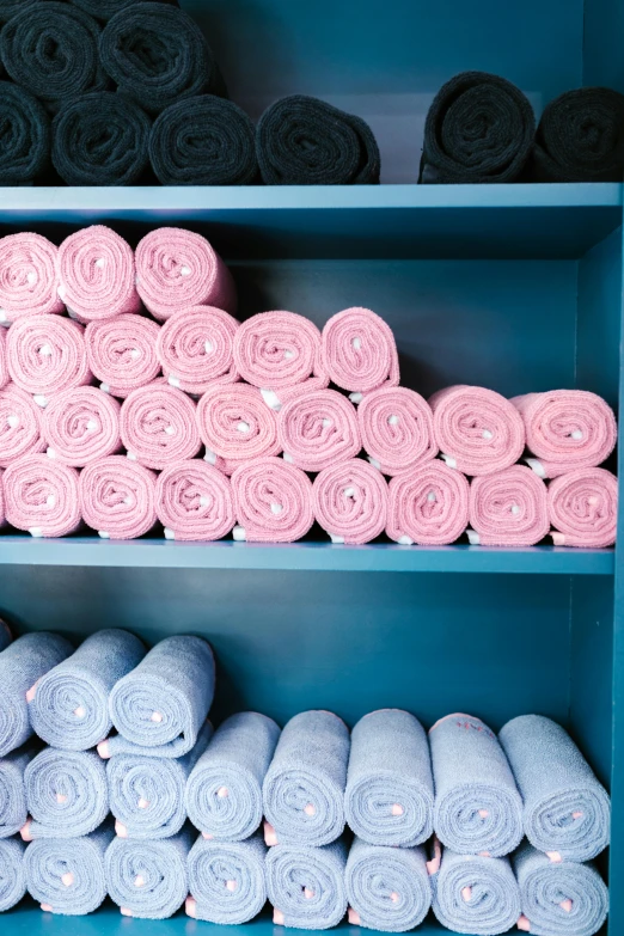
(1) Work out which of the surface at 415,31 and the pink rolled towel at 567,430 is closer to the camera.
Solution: the pink rolled towel at 567,430
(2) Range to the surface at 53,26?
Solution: approximately 46.4 inches
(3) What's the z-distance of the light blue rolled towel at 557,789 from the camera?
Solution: approximately 45.0 inches
